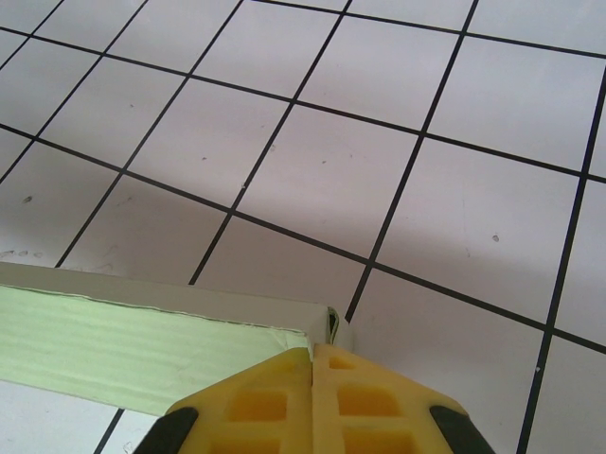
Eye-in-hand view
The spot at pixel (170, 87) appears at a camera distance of 31.4 cm.
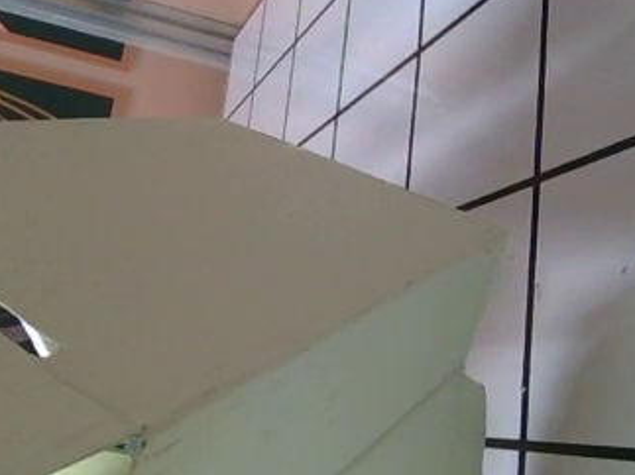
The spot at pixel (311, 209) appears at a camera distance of 18.6 cm.
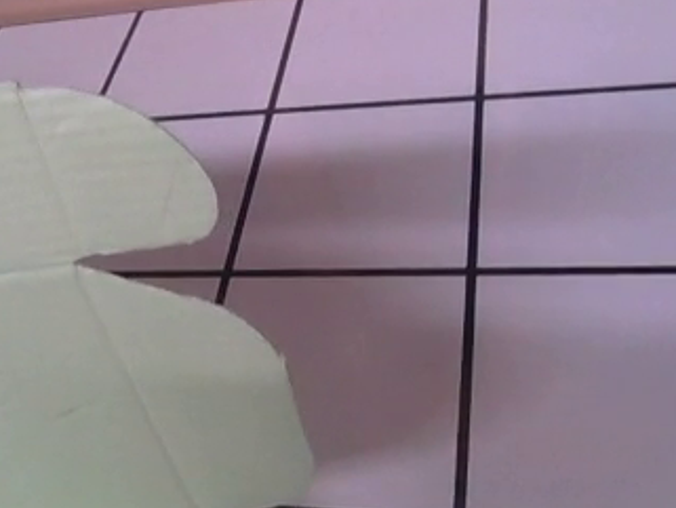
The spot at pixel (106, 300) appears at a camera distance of 17.4 cm.
